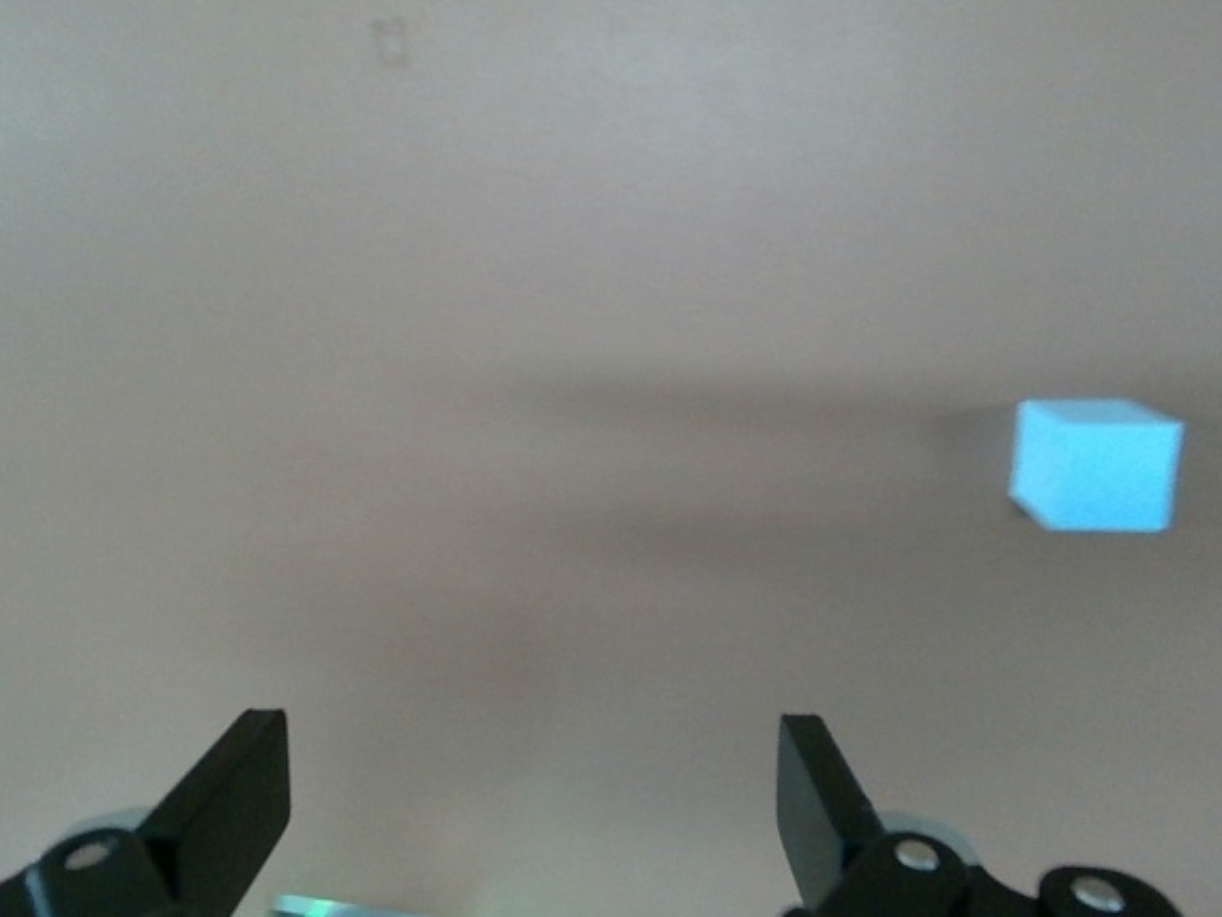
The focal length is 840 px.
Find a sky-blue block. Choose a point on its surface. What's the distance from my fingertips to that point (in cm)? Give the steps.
Where the fingertips would meet: pixel (536, 729), depth ≈ 16.4 cm
Sky-blue block: pixel (1094, 460), depth ≈ 45.1 cm
Ahead = object depth − fingertip depth = 45.1 − 16.4 = 28.7 cm
Right of the fingertips ≈ 28.7 cm
Down from the fingertips ≈ -3.7 cm
Total distance = √(ahead² + right² + down²) = √(28.7² + 28.7² + (-3.7)²) = 40.8 cm
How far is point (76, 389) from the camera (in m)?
0.582
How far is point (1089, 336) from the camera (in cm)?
48.3
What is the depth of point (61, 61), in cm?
52.3
